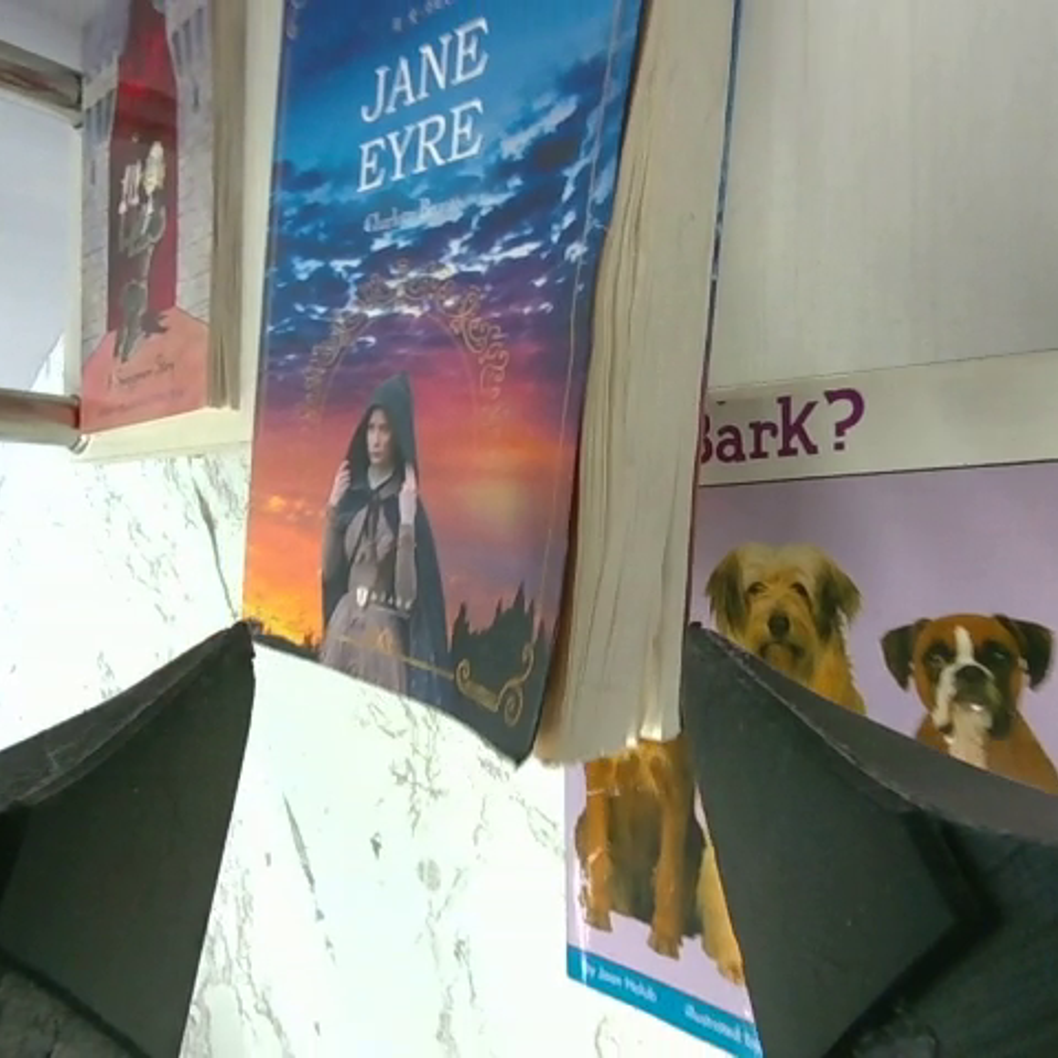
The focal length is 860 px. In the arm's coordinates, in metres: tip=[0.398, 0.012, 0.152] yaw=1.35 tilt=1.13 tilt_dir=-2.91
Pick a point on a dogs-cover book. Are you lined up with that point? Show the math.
Dogs-cover book: at (889, 549)
Going straight down, the gripper lands at: (585, 643)
Offset right in the image ≈ 0.032 m
Offset up in the image ≈ 0.022 m
Image right, in the arm's axes = (cos(yaw), sin(yaw)) = (cos(1.35), sin(1.35)) = (0.219, 0.976)
Image up, in the arm's axes = (-sin(yaw), cos(yaw)) = (-0.976, 0.219)
Move = offset right × image right + offset up × image up = 0.032 × (0.219, 0.976) + 0.022 × (-0.976, 0.219) = (-0.014, 0.036) m
Goal = tip + move = (0.398, 0.012) + (-0.014, 0.036) = (0.384, 0.048) m
Length of the move = √((-0.014)² + 0.036²) = 0.039 m
Lined up (within 0.02 m)? 0.039 ≥ 0.02, so no
